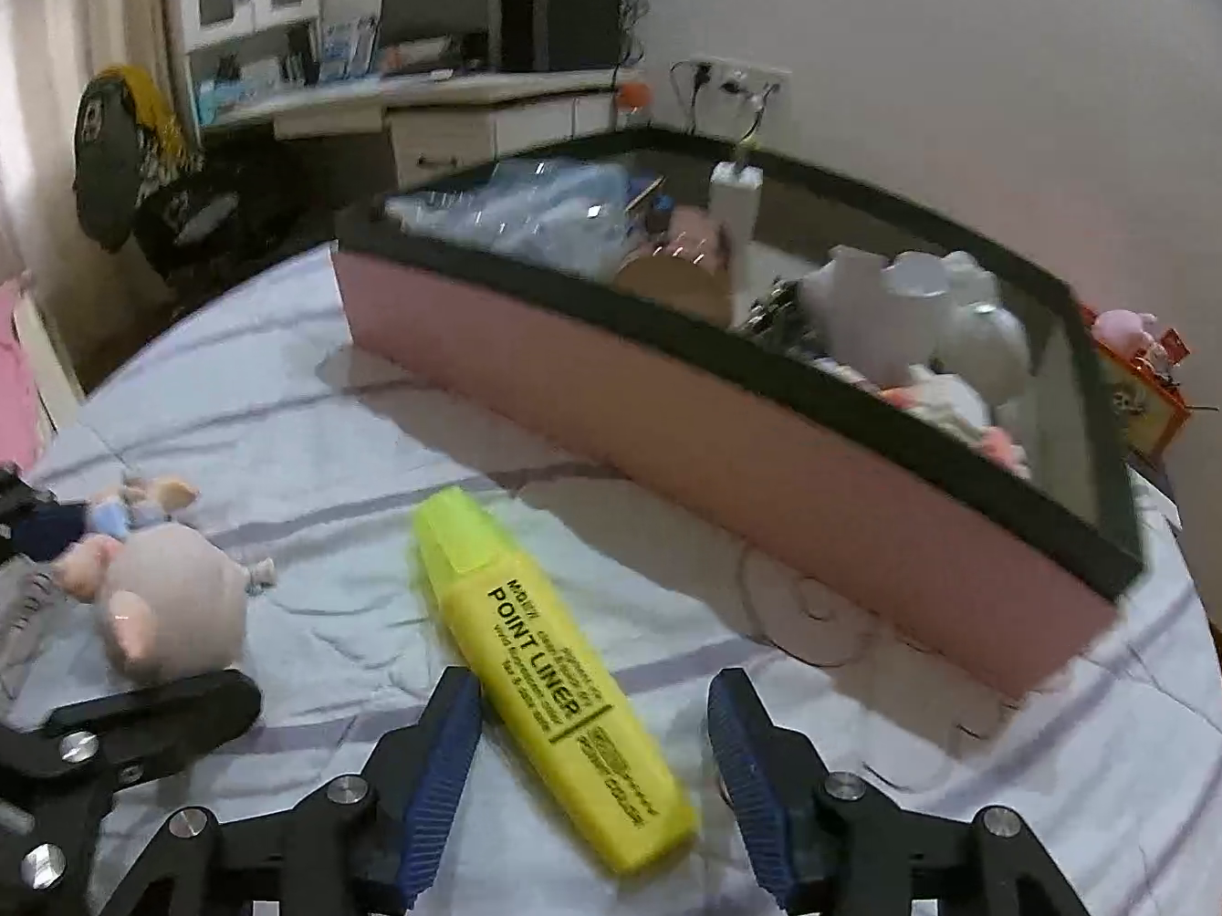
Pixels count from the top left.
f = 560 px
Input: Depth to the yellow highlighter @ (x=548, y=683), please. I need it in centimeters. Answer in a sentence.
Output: Measured from the camera, the yellow highlighter @ (x=548, y=683) is 11.0 cm away.
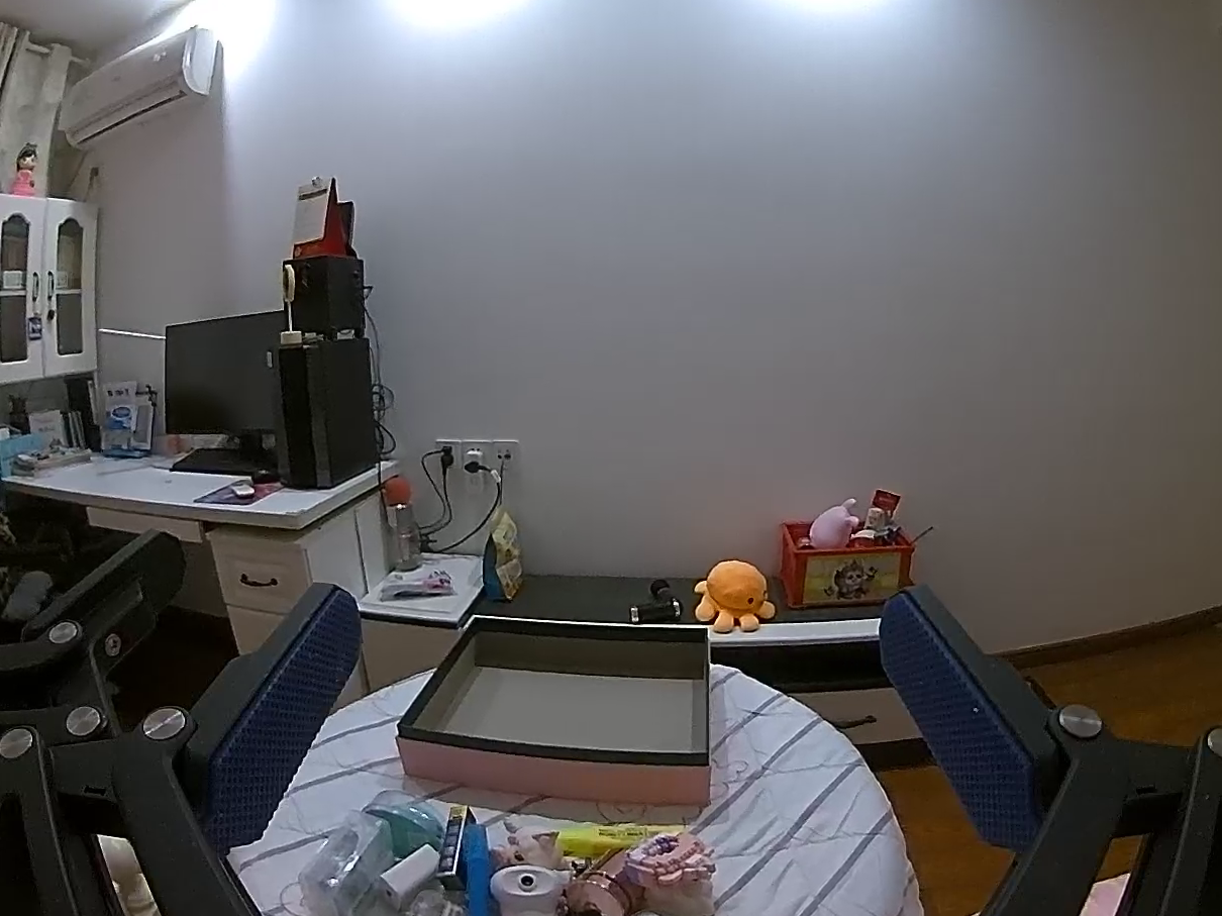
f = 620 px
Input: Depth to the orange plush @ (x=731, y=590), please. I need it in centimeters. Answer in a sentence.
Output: Measured from the camera, the orange plush @ (x=731, y=590) is 136.6 cm away.
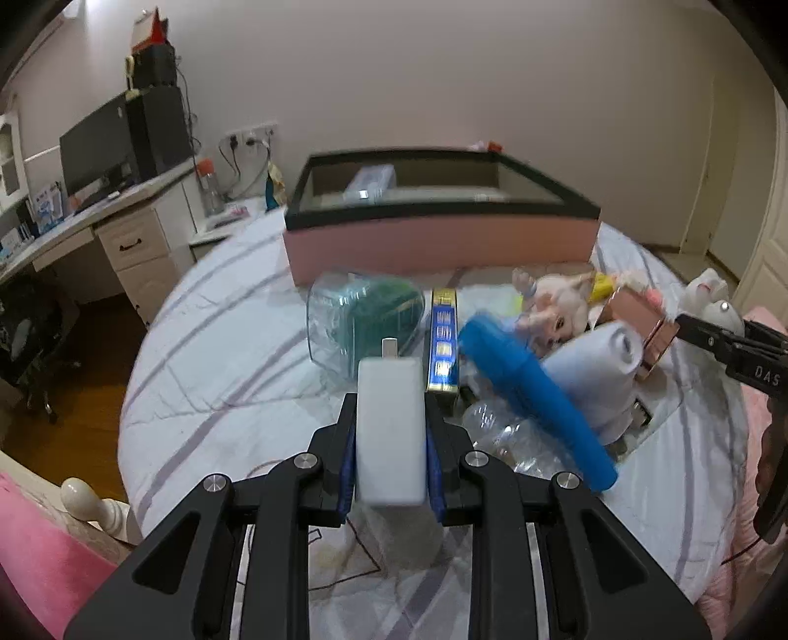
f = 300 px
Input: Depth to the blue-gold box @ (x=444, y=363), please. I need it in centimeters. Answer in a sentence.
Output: Measured from the camera, the blue-gold box @ (x=444, y=363) is 13.6 cm away.
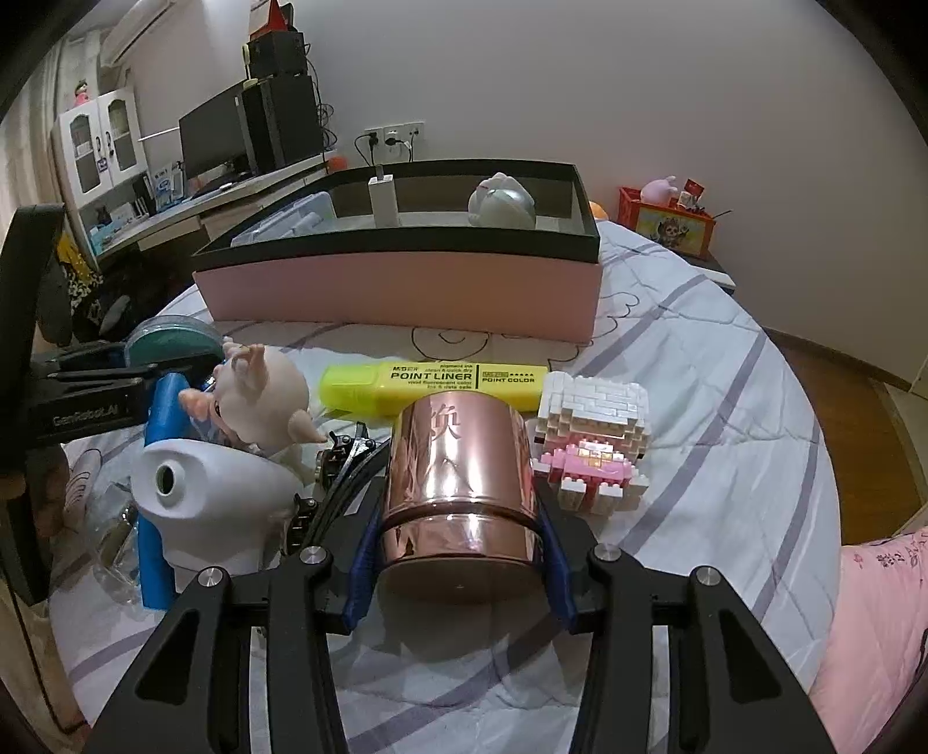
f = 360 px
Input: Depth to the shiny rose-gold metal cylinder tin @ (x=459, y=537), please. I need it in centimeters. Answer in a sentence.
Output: Measured from the camera, the shiny rose-gold metal cylinder tin @ (x=459, y=537) is 7.6 cm away.
